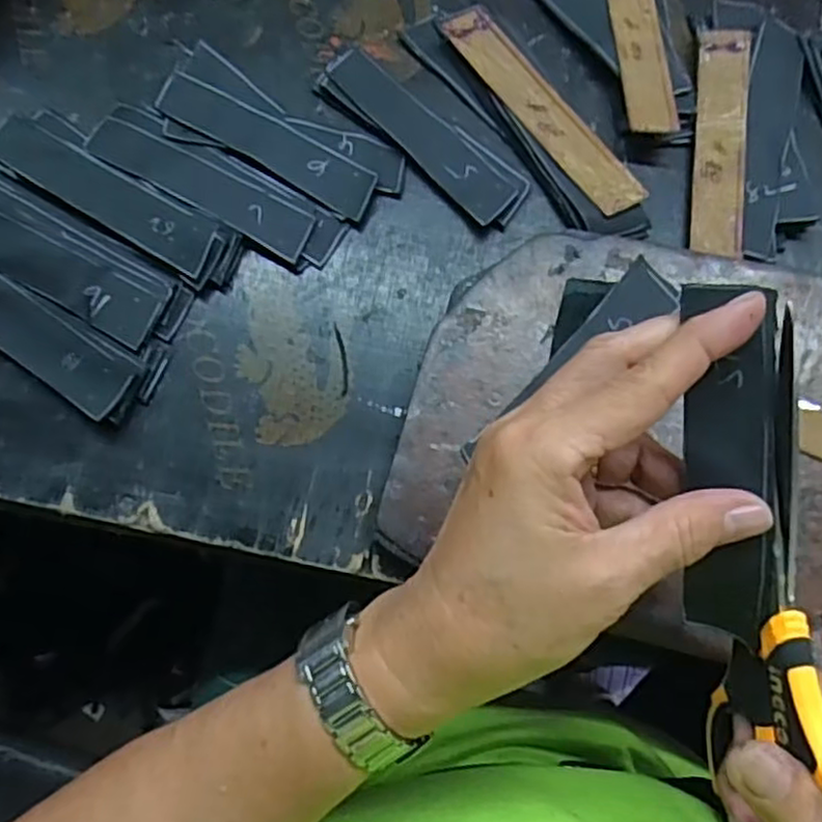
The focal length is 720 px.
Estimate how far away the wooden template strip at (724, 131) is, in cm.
35.5
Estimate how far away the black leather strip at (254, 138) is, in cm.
36.0
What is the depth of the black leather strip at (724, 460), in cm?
23.6
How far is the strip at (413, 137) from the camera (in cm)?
36.1
